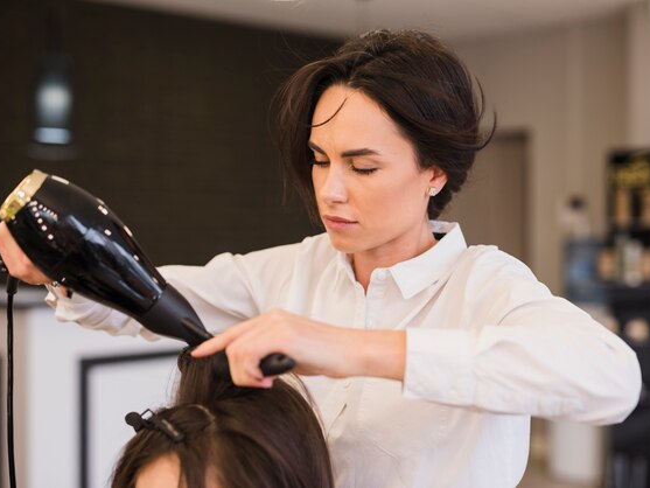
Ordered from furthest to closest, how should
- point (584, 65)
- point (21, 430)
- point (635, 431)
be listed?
point (584, 65) → point (635, 431) → point (21, 430)

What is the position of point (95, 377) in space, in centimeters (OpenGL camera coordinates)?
(-82, -48, -312)

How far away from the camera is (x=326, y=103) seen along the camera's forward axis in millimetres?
1231

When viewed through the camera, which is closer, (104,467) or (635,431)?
(104,467)

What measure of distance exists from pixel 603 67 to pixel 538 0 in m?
1.55

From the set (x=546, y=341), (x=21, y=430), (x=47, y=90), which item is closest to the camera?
(x=546, y=341)

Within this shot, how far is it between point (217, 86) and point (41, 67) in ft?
7.19

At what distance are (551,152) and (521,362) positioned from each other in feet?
17.9

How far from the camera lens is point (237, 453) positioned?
106 cm

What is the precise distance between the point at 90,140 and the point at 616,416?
476 cm

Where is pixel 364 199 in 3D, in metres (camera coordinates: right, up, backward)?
(0.05, 0.06, -1.16)

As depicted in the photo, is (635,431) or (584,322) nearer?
(584,322)

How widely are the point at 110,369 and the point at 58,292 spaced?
1.94m

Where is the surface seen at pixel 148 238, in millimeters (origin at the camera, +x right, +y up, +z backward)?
(-1105, 33, -5497)

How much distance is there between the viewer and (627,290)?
502cm

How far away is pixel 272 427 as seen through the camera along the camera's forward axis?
43.1 inches

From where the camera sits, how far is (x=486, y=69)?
250 inches

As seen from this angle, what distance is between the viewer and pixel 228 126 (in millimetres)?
5900

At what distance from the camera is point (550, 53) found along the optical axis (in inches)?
237

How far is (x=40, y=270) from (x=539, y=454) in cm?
533

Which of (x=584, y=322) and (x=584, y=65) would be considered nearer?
(x=584, y=322)

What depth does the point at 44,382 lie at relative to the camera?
3.00m

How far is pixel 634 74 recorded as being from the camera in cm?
543
